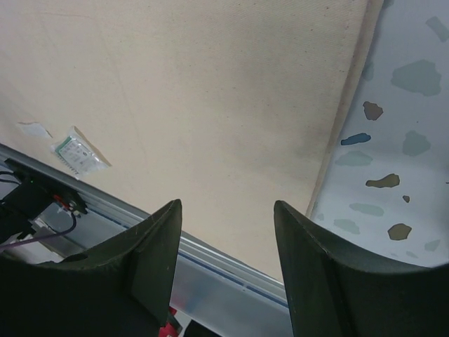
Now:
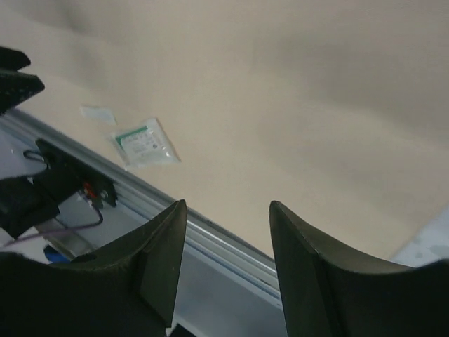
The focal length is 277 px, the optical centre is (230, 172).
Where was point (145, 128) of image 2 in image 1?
[69, 138]
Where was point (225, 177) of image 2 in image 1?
[148, 176]
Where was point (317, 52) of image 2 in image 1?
[154, 44]
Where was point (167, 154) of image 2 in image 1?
[98, 160]
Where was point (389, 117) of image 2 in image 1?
[237, 99]
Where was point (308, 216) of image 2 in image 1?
[224, 204]
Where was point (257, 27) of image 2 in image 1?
[99, 28]
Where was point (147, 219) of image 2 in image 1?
[114, 222]
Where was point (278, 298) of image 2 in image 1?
[241, 283]
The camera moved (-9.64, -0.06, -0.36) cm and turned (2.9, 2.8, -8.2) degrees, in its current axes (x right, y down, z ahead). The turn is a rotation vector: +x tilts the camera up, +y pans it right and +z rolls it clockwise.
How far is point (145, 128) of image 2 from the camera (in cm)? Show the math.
In image 1: (69, 138)
Lens distortion: small
Corrected for the turn = (69, 138) rotated by (-2.9, -2.8, 8.2) degrees = (57, 127)
Parallax in x = 57 − 145 = -88 px
Pixels from centre = 57 − 230 = -173 px
Depth = (focal length × move right − pixels from centre × move ahead) ÷ parallax = (277 × (-9.64) − (-173) × (-0.36)) ÷ (-88) = (-2670.28 − 62.28) ÷ (-88) = -2732.56 ÷ (-88) = 31.1 cm
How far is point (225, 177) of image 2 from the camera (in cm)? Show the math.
In image 1: (148, 176)
Lens distortion: small
Corrected for the turn = (148, 176) rotated by (-2.9, -2.8, 8.2) degrees = (132, 177)
Parallax in x = 132 − 225 = -93 px
Pixels from centre = 132 − 230 = -98 px
Depth = (focal length × move right − pixels from centre × move ahead) ÷ parallax = (277 × (-9.64) − (-98) × (-0.36)) ÷ (-93) = (-2670.28 − 35.28) ÷ (-93) = -2705.56 ÷ (-93) = 29.1 cm
